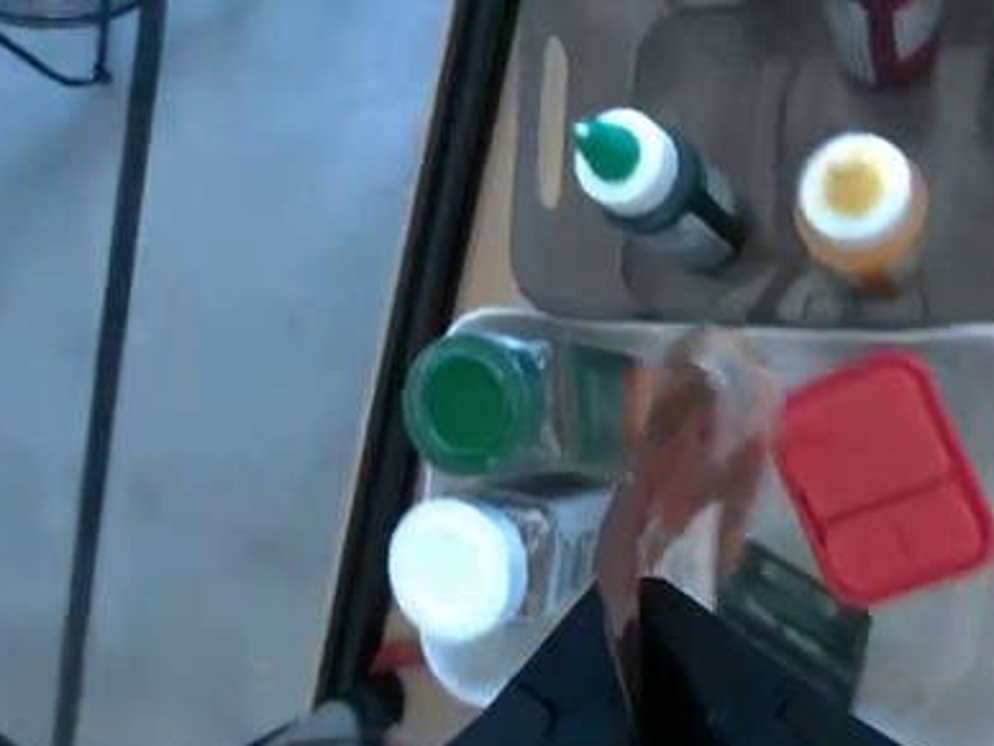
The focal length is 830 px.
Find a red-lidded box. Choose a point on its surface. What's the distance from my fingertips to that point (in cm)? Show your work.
Where the fingertips would meet: at (624, 614), depth ≈ 11.0 cm
Red-lidded box: at (874, 462), depth ≈ 22.8 cm
Ahead = object depth − fingertip depth = 22.8 − 11.0 = 11.8 cm
Right of the fingertips ≈ 8.0 cm
Down from the fingertips ≈ -2.1 cm
Total distance = √(ahead² + right² + down²) = √(11.8² + 8.0² + (-2.1)²) = 14.4 cm
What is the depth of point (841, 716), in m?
0.068
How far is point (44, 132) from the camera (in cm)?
167.2
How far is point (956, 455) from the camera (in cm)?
22.2
